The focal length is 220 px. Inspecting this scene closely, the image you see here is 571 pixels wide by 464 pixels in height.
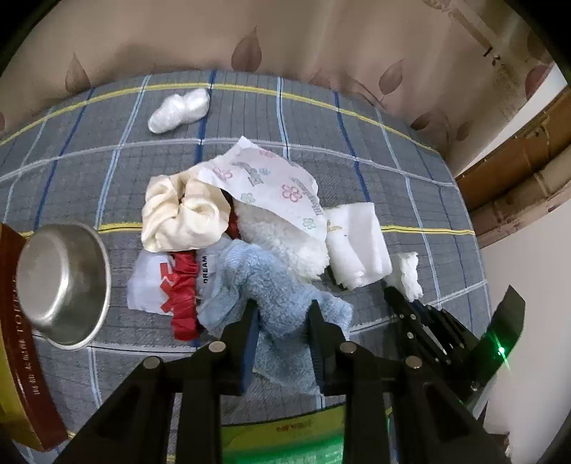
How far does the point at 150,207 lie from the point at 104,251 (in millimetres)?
84

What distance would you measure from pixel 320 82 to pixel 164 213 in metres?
0.35

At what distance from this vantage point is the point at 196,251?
0.16 metres

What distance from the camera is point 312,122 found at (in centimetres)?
28.0

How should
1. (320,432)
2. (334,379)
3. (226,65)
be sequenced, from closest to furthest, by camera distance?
(334,379), (320,432), (226,65)

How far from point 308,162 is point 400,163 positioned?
0.19 m

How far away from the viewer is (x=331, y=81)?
0.986 ft

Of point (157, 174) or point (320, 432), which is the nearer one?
point (320, 432)

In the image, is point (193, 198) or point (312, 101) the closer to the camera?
point (193, 198)

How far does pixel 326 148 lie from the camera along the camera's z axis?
0.27m

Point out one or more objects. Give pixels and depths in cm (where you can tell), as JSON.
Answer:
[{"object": "fluffy blue glove", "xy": [271, 278], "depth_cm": 12.4}, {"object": "cream scrunchie", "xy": [182, 213], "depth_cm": 12.8}, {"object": "red scrunchie", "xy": [183, 296], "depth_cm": 14.4}, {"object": "floral packet", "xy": [264, 178], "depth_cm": 13.2}, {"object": "white fluffy cloth", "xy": [285, 243], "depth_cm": 14.2}, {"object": "steel bowl", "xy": [60, 278]}]

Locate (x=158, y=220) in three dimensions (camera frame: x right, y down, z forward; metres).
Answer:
(-0.081, -0.017, 0.129)

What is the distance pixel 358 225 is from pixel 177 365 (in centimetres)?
18.3

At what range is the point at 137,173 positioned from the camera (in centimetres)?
18.5

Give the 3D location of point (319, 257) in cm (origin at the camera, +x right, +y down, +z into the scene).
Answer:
(2.8, 0.9, 15.8)

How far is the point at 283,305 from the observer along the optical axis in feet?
0.38

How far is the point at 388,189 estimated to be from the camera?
283mm

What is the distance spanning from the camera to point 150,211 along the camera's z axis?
128 mm
